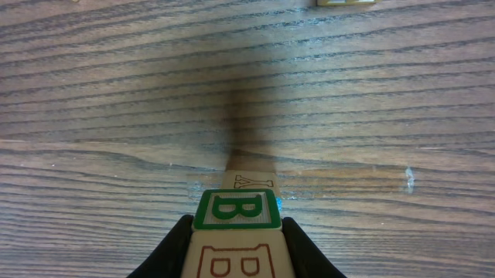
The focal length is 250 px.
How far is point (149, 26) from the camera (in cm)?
12.8
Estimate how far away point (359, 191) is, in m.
0.15
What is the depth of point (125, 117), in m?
0.14
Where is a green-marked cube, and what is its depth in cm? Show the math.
Location: (233, 208)
Edges: (197, 209), (277, 208)
Apparent span = sqrt((277 - 197)^2 + (209 - 208)^2) = 80 px
Actual span: about 2.9 cm
Distance from the camera = focal length * actual span / apparent span = 250 * 2.9 / 80 = 9.1 cm
